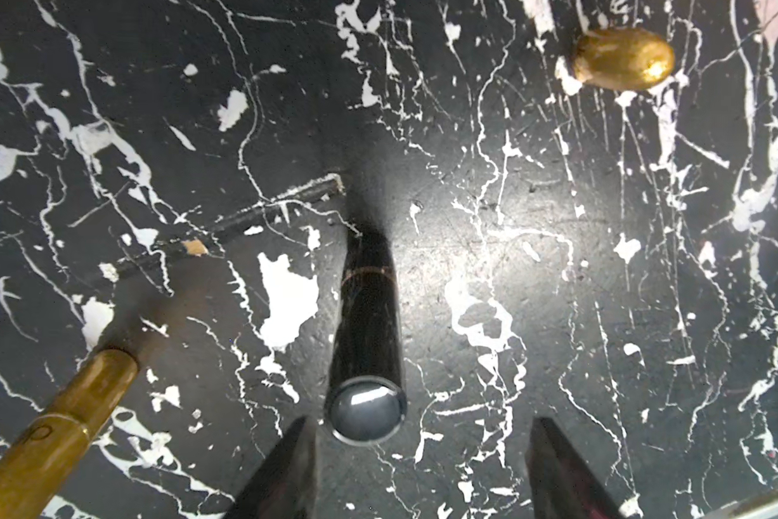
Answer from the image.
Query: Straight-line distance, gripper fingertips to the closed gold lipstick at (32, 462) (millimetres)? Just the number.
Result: 129
